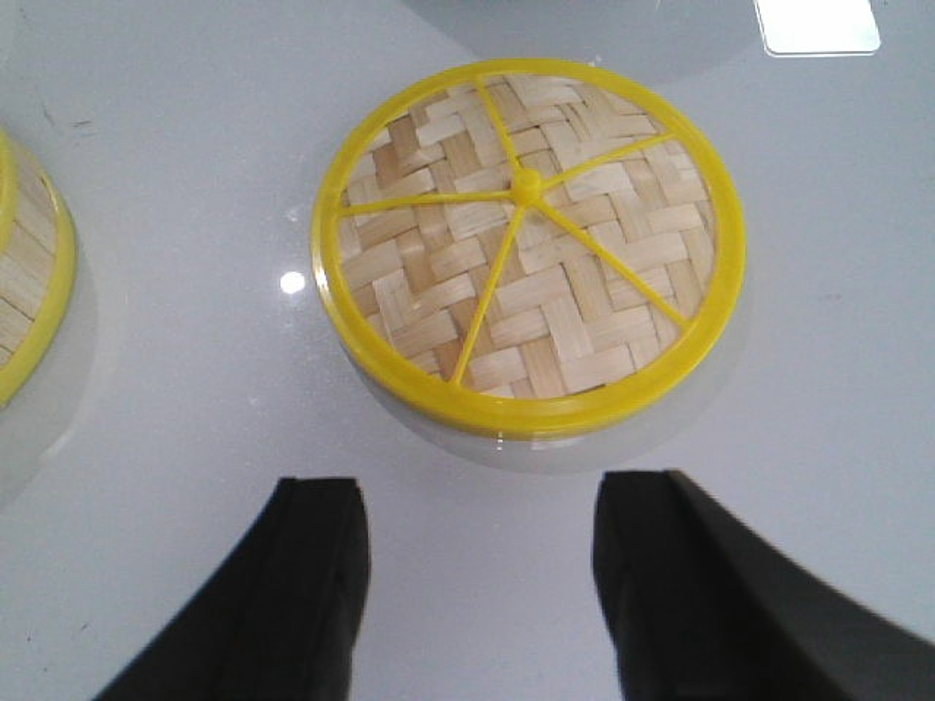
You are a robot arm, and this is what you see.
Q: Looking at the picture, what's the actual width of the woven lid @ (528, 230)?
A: 21.4 centimeters
